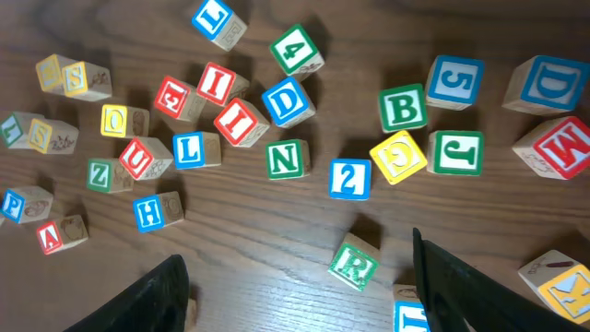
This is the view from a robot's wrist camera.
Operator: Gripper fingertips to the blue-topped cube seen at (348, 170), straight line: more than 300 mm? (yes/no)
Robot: no
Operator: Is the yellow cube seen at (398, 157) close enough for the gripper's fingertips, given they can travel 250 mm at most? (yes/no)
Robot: yes
